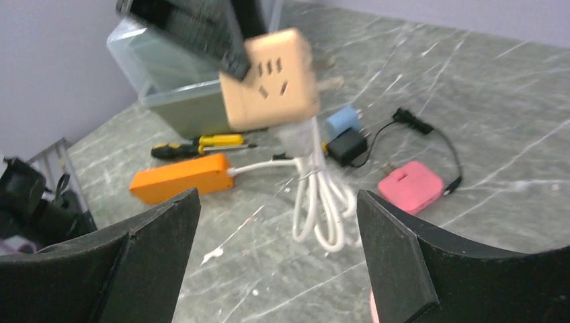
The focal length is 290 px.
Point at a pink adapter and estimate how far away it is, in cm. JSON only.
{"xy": [410, 188], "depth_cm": 35.1}
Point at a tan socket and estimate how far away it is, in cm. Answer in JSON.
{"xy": [273, 99], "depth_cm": 18.7}
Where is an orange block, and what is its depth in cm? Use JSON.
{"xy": [159, 183], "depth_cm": 43.9}
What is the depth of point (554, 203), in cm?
31.1
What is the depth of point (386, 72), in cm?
52.4
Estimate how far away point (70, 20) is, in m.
0.590
